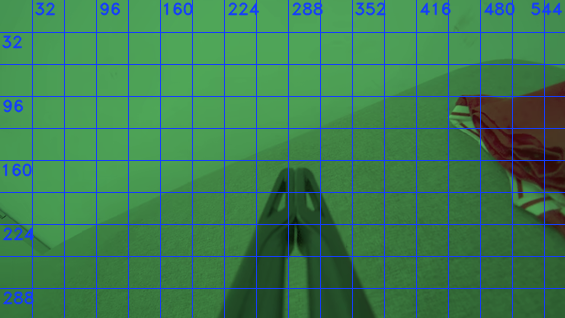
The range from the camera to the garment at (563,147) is 168 mm.
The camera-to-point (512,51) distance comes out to 575 mm.
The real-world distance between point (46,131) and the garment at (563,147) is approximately 1007 mm.
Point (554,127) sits 200 mm from the camera.
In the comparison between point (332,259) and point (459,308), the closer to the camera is point (332,259).
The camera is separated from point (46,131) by 732 mm.
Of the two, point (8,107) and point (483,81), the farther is point (8,107).
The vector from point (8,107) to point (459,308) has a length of 1023 mm.
